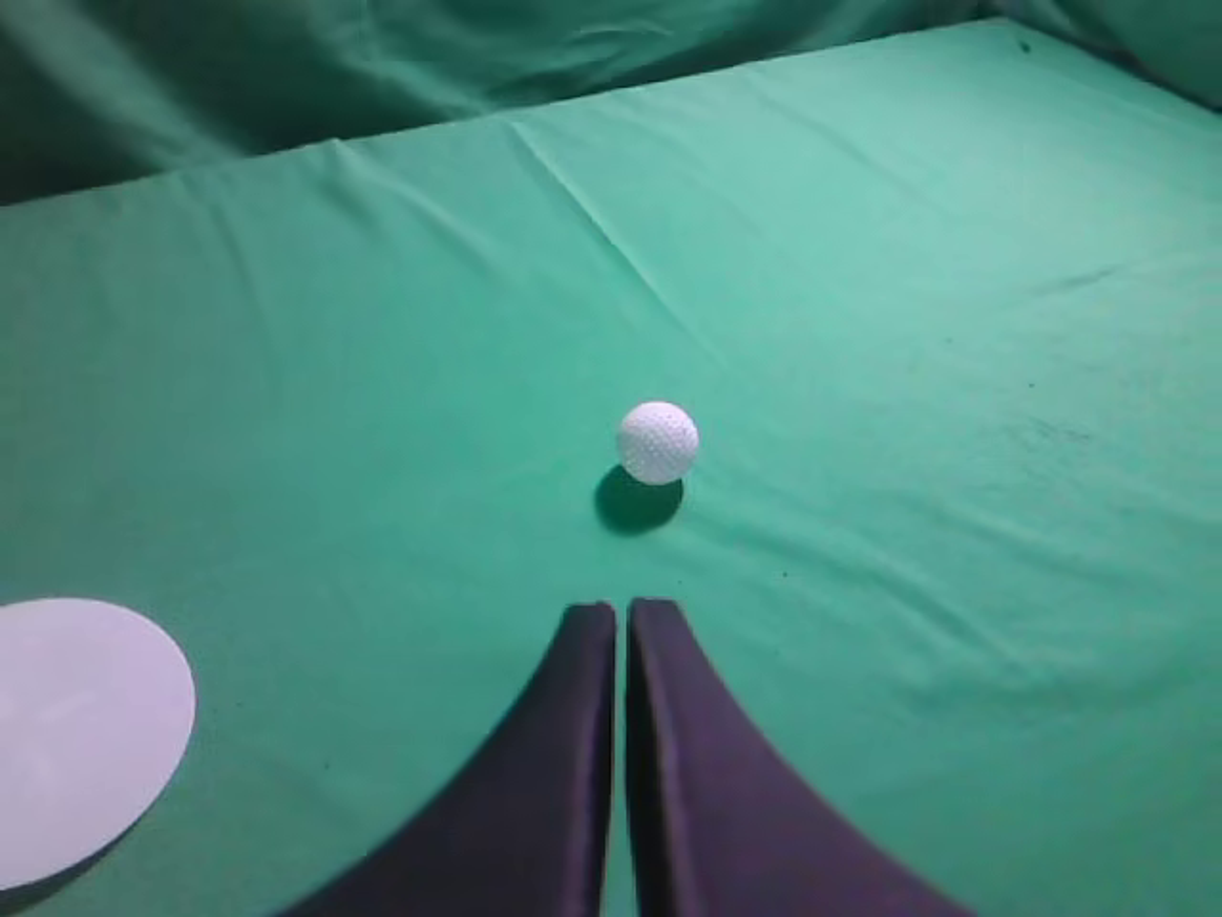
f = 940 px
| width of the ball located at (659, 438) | 0.038m |
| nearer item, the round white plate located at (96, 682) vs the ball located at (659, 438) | the round white plate |
